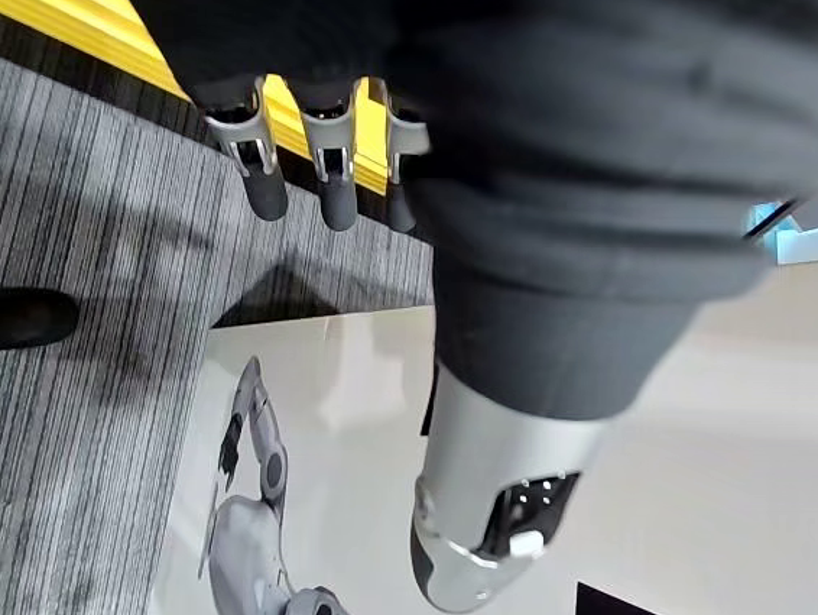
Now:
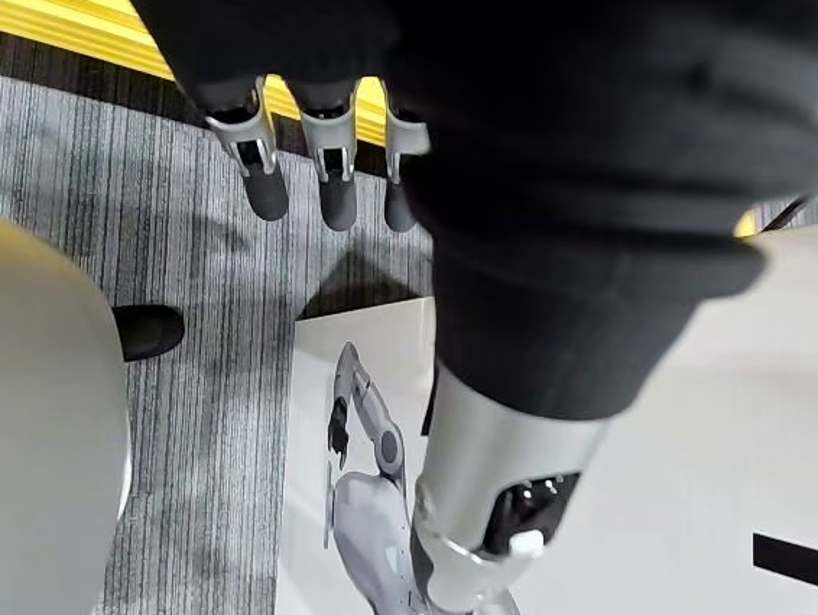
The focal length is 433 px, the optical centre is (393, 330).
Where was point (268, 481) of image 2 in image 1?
[152, 499]
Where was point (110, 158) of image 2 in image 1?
[24, 130]
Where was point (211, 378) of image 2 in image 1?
[102, 379]
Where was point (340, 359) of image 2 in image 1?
[243, 373]
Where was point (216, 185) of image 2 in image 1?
[140, 175]
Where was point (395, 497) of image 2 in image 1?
[271, 524]
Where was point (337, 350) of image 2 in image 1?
[242, 363]
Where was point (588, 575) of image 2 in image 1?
out of view
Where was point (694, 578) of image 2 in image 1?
out of view
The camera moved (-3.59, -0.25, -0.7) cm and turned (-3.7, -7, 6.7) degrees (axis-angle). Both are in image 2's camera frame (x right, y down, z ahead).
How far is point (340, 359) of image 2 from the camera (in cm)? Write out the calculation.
Match in image 1: (243, 373)
Lens distortion: small
Corrected for the turn = (243, 373) rotated by (3.7, 7, -6.7) degrees = (305, 357)
Parallax in x = 305 − 340 = -35 px
Pixels from centre = 305 − 393 = -88 px
Depth = (focal length × move right − pixels from centre × move ahead) ÷ parallax = (433 × (-3.59) − (-88) × (-0.7)) ÷ (-35) = (-1554.47 − 61.6) ÷ (-35) = -1616.07 ÷ (-35) = 46.2 cm
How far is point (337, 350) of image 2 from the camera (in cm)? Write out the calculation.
Match in image 1: (242, 363)
Lens distortion: small
Corrected for the turn = (242, 363) rotated by (3.7, 7, -6.7) degrees = (303, 348)
Parallax in x = 303 − 337 = -34 px
Pixels from centre = 303 − 393 = -90 px
Depth = (focal length × move right − pixels from centre × move ahead) ÷ parallax = (433 × (-3.59) − (-90) × (-0.7)) ÷ (-34) = (-1554.47 − 63) ÷ (-34) = -1617.47 ÷ (-34) = 47.6 cm
